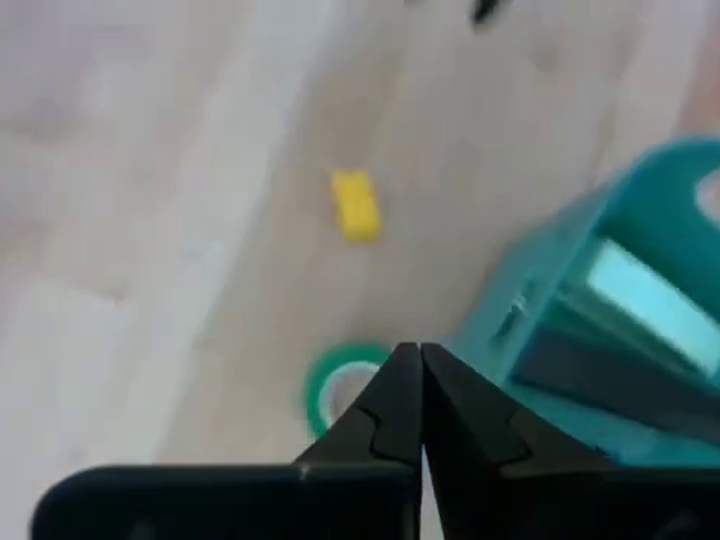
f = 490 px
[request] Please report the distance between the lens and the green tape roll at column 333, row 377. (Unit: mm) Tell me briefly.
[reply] About 255 millimeters.
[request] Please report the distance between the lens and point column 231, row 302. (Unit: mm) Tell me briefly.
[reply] About 270 millimeters.
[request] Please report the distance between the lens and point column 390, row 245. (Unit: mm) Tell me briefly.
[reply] About 285 millimeters.
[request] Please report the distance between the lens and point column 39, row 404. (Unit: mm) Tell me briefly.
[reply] About 252 millimeters.
